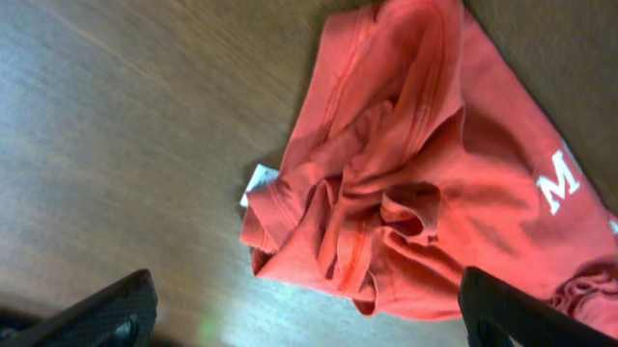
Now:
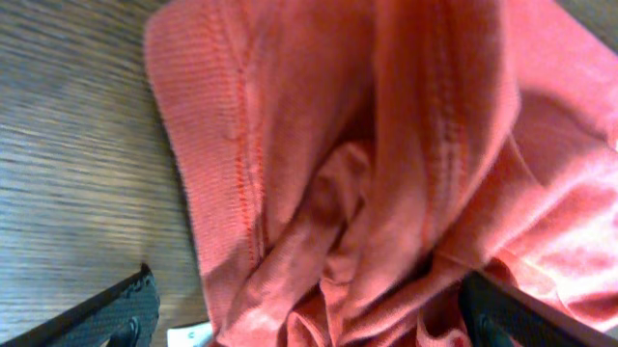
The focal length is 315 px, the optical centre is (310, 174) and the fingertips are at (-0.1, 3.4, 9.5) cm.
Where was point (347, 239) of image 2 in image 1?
[366, 148]
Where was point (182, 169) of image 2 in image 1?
[311, 82]
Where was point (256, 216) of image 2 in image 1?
[328, 120]
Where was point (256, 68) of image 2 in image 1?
[361, 51]
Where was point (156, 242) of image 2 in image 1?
[279, 114]
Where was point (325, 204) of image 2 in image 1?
[362, 128]
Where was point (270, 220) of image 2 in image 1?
[333, 125]
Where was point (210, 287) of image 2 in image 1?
[290, 148]
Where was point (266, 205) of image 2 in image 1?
[335, 117]
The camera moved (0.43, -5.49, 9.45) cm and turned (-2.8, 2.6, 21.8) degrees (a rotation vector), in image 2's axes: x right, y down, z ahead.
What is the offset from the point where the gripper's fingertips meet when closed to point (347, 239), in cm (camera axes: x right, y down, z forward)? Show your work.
Same point in image 1: (366, 148)
Lens distortion: small
Without the rotation = (366, 148) rotated by (2.8, -2.6, -21.8) degrees = (336, 117)
Parallax in y = 117 - 239 = -122 px
Pixels from centre = 117 - 174 = -57 px
Depth = (focal length * move down - pixels from centre * move ahead) / parallax = (315 * (-5.49) - (-57) * 9.45) / (-122) = (-1729.35 - (-538.65)) / (-122) = -1190.7 / (-122) = 9.8 cm
Right of the camera = (x - centre x) * depth / focal length = (347 - 310) * 9.8 / 315 = 1.2 cm
Down from the camera = (y - centre y) * depth / focal length = (239 - 174) * 9.8 / 315 = 2.0 cm
Offset = (right, down, depth) - fingertips = (1.2, 2.0, 9.8) - (-0.1, 3.4, 9.5) = (1.3, -1.4, 0.3) cm
Would closing now pinch that exact spot? maybe
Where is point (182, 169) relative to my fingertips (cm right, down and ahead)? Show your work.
Same point in image 1: (311, 82)
Lens distortion: small
Without the rotation = (311, 82) rotated by (2.8, -2.6, -21.8) degrees = (259, 74)
Parallax in y = 74 - 169 = -95 px
Pixels from centre = 74 - 174 = -100 px
Depth = (focal length * move down - pixels from centre * move ahead) / parallax = (315 * (-5.49) - (-100) * 9.45) / (-95) = (-1729.35 - (-945)) / (-95) = -784.35 / (-95) = 8.3 cm
Right of the camera = (x - centre x) * depth / focal length = (182 - 310) * 8.3 / 315 = -3.4 cm
Down from the camera = (y - centre y) * depth / focal length = (169 - 174) * 8.3 / 315 = -0.1 cm
Offset = (right, down, depth) - fingertips = (-3.4, -0.1, 8.3) - (-0.1, 3.4, 9.5) = (-3.3, -3.5, -1.2) cm
Would closing now pinch that exact spot? no
